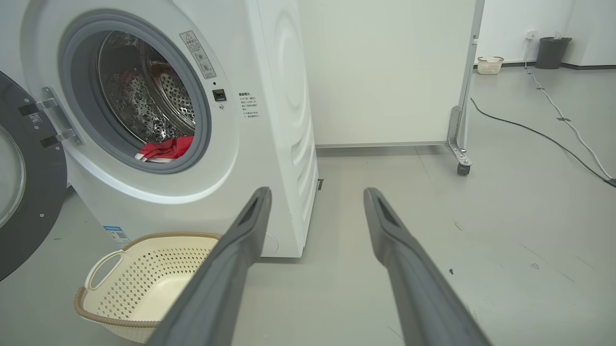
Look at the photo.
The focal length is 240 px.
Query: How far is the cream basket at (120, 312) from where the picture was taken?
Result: 0.563 m
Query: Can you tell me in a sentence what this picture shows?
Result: A gripper's two fingers reach out over a grey floor, with an open front-loading washing machine and a cream basket to the left.
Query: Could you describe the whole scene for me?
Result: A white front-loading washer stands on the left with its round door open and some red fabric in the drum, and a pale perforated basket sits on the floor in front of it. A white panel on a wheeled frame stands behind, and cables run across the grey floor on the right. Further back, a dark bin and another small light-coloured container sit near the wall.
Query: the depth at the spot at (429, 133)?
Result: 1.043 m
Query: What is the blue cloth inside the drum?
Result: The cloth is red, not blue.
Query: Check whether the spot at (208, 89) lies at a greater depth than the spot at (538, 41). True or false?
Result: False
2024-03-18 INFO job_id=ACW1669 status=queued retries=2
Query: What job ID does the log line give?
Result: The job ID in the log line is ACW1669.
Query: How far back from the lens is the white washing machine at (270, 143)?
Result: 0.472 m
